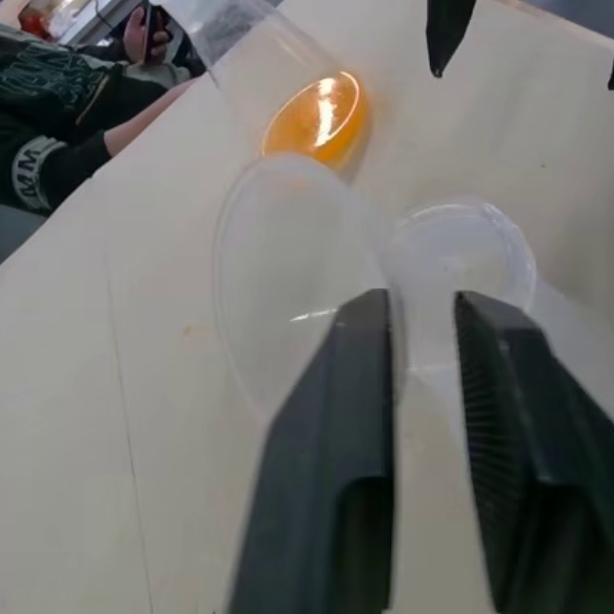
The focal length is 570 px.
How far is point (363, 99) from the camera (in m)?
0.392
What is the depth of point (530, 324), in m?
0.080
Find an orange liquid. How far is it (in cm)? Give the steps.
Position in the image: (321, 124)
Edge pixels: (280, 109), (367, 125)
Span in pixels = sqrt((367 - 280)^2 + (125 - 109)^2) = 88 px
Physical span: about 6.2 cm
Distance = focal length * physical span / span in pixels = 570 * 6.2 / 88 = 40.2 cm
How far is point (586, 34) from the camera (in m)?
0.315
